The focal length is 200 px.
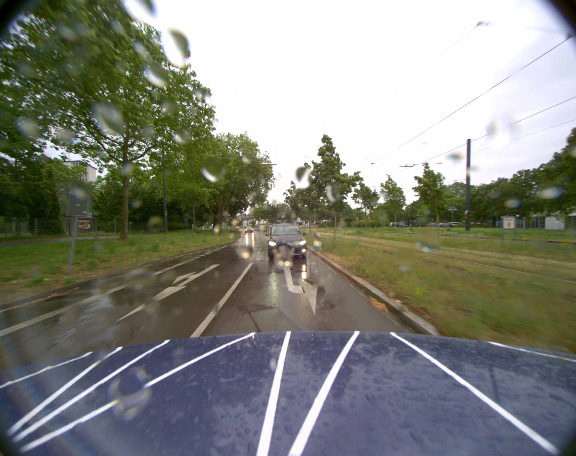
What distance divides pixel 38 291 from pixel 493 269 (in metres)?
13.5

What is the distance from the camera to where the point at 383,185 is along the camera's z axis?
21.2m

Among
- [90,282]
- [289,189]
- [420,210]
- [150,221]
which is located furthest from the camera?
[420,210]

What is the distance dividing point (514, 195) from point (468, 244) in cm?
3865

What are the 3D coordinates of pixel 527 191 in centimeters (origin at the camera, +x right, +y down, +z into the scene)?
(3500, -573, 2973)

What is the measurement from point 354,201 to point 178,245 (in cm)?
2215

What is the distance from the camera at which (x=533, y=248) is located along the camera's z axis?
1007cm

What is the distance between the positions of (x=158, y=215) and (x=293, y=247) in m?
28.3

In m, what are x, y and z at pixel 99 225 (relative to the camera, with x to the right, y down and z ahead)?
(-21.72, -0.59, 23.13)

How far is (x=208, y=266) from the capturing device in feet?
29.0

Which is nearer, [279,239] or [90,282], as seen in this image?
[90,282]

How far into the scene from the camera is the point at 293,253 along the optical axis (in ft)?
28.8

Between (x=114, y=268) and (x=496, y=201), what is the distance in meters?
50.2

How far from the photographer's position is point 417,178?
54.8ft

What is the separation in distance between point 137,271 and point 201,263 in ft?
7.87

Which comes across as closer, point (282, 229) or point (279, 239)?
point (279, 239)

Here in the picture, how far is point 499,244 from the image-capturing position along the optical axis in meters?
11.0

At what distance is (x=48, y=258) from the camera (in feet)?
25.5

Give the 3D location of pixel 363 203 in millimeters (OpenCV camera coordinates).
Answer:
(9822, -3546, 26802)

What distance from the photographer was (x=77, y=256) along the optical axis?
8501 millimetres

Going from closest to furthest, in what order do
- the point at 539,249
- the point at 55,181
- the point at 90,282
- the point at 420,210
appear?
the point at 90,282 < the point at 539,249 < the point at 55,181 < the point at 420,210

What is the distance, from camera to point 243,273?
280 inches

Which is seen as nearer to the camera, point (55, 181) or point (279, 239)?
point (279, 239)
